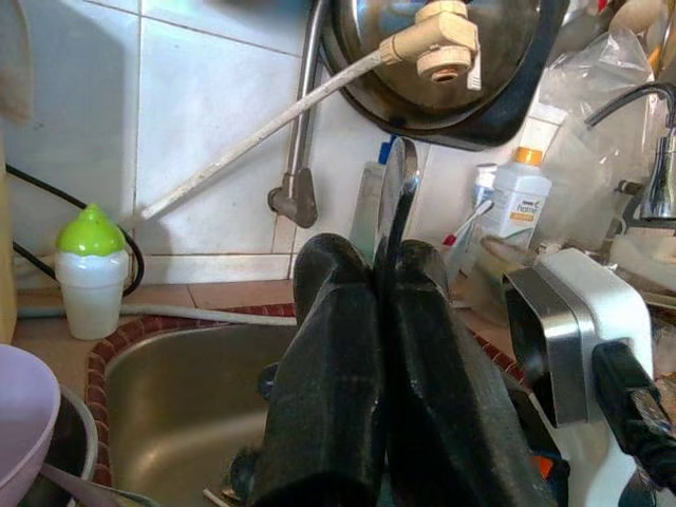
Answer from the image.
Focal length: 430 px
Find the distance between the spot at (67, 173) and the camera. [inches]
~16 inches
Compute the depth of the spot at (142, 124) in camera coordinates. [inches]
~16 inches
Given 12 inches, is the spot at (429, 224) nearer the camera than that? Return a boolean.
False
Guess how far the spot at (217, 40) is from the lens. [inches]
~17 inches
